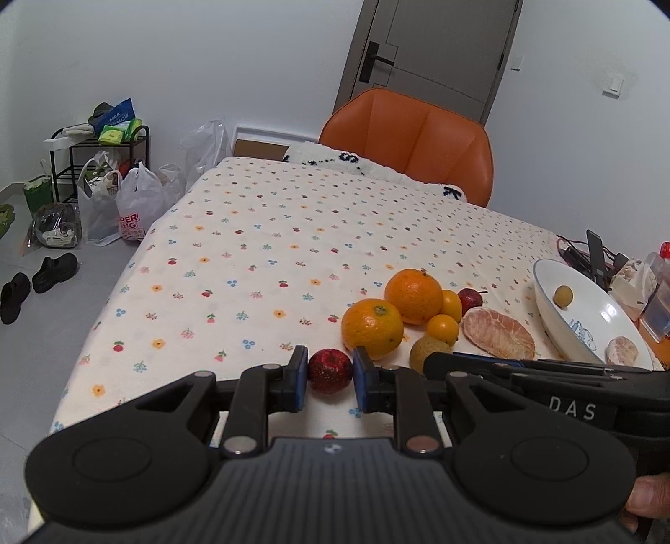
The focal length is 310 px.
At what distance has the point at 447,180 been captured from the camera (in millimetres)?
768

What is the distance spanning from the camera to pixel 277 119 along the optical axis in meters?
1.49

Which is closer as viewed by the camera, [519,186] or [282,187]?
[282,187]

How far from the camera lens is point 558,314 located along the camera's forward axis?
22.1 cm

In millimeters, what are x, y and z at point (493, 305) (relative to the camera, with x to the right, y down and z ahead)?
(159, 26, 279)

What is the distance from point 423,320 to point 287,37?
1.62 metres

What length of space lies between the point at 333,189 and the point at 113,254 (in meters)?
1.34

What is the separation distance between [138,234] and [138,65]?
97.7 cm

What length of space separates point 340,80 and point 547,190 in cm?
116.0

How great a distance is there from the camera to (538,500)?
36 millimetres

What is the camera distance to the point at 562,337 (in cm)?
22.4

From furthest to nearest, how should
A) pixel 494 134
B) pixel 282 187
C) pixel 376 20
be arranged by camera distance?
1. pixel 494 134
2. pixel 376 20
3. pixel 282 187

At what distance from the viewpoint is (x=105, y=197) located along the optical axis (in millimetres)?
1122

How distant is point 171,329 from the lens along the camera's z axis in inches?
6.73

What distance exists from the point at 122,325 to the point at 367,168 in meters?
0.69

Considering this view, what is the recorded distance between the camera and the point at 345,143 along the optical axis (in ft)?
2.57

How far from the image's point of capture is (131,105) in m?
1.25

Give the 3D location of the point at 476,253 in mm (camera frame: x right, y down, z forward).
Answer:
(182, -32, 365)

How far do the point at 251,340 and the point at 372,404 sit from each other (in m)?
0.10

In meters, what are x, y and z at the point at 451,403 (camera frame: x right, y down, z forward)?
(0.038, 0.040, 0.089)

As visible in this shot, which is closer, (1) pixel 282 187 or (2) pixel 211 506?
(2) pixel 211 506

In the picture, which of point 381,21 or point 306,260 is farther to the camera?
point 381,21

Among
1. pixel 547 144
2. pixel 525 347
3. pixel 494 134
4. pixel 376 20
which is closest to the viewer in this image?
pixel 525 347
